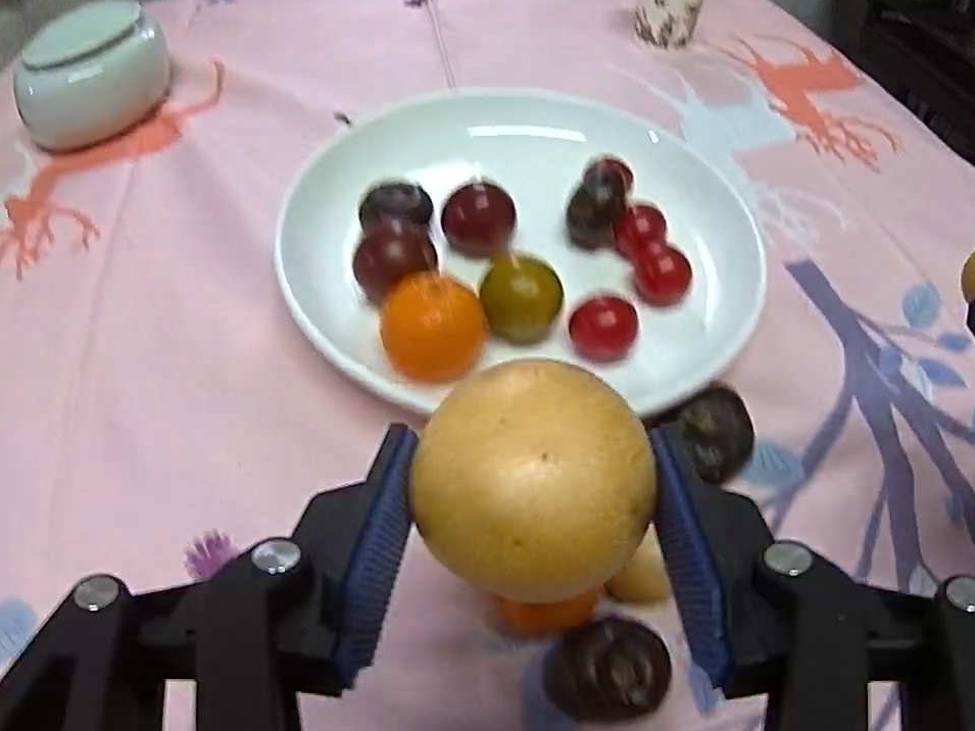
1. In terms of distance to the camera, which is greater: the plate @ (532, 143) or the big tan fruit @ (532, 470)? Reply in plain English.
Between the plate @ (532, 143) and the big tan fruit @ (532, 470), the object deeper in the scene is the plate.
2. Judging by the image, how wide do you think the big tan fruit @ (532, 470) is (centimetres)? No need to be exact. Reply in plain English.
The big tan fruit @ (532, 470) has a width of 4 cm.
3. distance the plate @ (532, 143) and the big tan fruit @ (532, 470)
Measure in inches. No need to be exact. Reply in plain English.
The big tan fruit @ (532, 470) lies at a distance from the plate @ (532, 143) of about 13 in.
